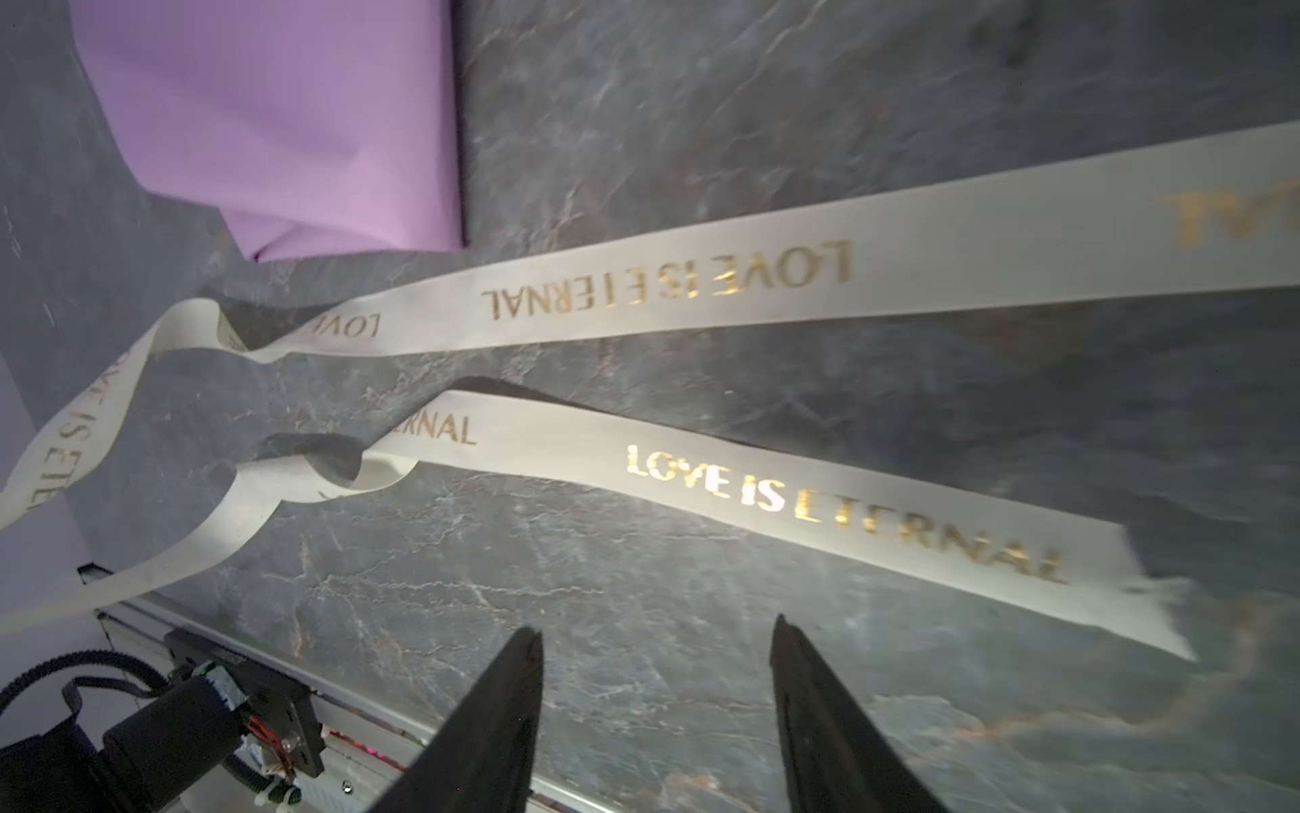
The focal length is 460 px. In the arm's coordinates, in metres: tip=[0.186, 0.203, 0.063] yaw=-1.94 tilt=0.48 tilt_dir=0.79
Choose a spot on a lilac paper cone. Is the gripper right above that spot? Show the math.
Lilac paper cone: pixel (282, 111)
Going straight down, the gripper lands at: (725, 521)
Gap right in the image ≈ -0.130 m
Gap up in the image ≈ 0.112 m
Image right, in the arm's axes = (cos(yaw), sin(yaw)) = (cos(-1.94), sin(-1.94)) = (-0.361, -0.933)
Image up, in the arm's axes = (-sin(yaw), cos(yaw)) = (0.933, -0.361)
Move = gap right × image right + gap up × image up = -0.130 × (-0.361, -0.933) + 0.112 × (0.933, -0.361) = (0.151, 0.081) m
Target = tip + move = (0.186, 0.203) + (0.151, 0.081) = (0.337, 0.284) m
Distance to move = √(0.151² + 0.081²) = 0.171 m
Lined up (within 0.02 m)? 0.171 ≥ 0.02, so no
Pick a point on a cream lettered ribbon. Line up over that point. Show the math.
Cream lettered ribbon: pixel (1175, 218)
Going straight down, the gripper lands at: (725, 521)
Gap right in the image ≈ 0.083 m
Gap up in the image ≈ 0.080 m
Image right, in the arm's axes = (cos(yaw), sin(yaw)) = (cos(-1.94), sin(-1.94)) = (-0.361, -0.933)
Image up, in the arm's axes = (-sin(yaw), cos(yaw)) = (0.933, -0.361)
Move = gap right × image right + gap up × image up = 0.083 × (-0.361, -0.933) + 0.080 × (0.933, -0.361) = (0.045, -0.106) m
Target = tip + move = (0.186, 0.203) + (0.045, -0.106) = (0.231, 0.097) m
Distance to move = √(0.045² + (-0.106)²) = 0.115 m
Lined up to begin with (within 0.02 m)? 0.115 ≥ 0.02, so no
